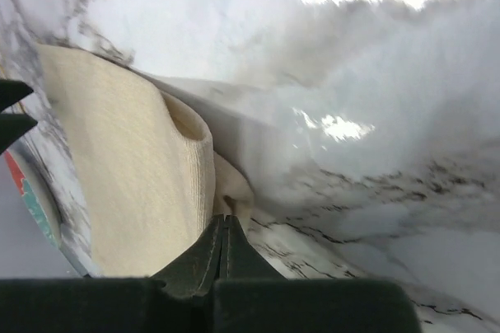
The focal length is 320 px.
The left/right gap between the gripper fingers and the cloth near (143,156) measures 56 mm to the left.
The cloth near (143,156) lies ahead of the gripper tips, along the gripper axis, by 69 mm.
